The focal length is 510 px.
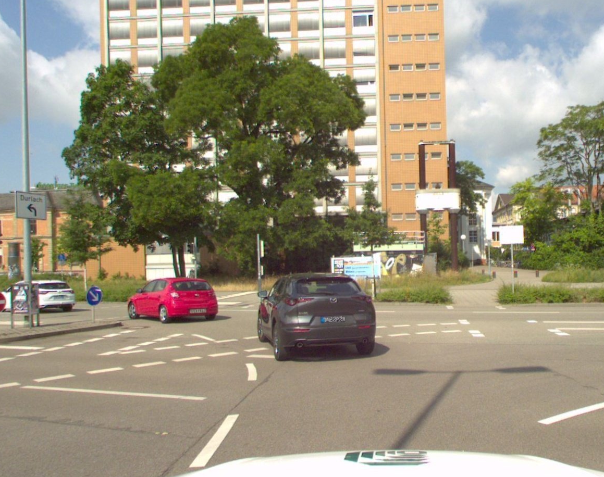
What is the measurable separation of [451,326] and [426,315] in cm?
363

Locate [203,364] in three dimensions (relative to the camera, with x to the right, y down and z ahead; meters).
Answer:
(-1.62, 2.14, 8.98)

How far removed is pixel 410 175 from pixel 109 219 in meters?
35.6

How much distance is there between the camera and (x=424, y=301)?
71.8 feet

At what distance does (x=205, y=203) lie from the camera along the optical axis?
35.0 m

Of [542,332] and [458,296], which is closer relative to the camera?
[542,332]

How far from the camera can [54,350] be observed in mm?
11874

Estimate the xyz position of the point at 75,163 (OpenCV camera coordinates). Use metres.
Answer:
(-15.76, -5.23, 39.49)

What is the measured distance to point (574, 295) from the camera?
1954 centimetres

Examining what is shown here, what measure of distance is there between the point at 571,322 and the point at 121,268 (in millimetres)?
47958

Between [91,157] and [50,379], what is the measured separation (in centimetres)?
3098

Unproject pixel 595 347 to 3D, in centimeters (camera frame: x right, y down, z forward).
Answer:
(547, 200, 861)

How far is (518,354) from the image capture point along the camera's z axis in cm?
834

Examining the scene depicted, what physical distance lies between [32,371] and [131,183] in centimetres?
2760

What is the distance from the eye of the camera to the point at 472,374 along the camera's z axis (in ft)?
22.6

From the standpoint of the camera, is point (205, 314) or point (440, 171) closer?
point (205, 314)

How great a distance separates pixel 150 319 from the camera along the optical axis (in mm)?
19116

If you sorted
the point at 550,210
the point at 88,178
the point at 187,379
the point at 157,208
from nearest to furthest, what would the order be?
the point at 187,379
the point at 157,208
the point at 88,178
the point at 550,210

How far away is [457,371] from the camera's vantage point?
708 cm

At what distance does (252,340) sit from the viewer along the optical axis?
467 inches

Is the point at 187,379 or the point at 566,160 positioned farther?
the point at 566,160

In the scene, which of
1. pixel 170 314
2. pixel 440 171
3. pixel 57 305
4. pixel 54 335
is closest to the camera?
pixel 54 335

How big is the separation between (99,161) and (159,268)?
18312 millimetres
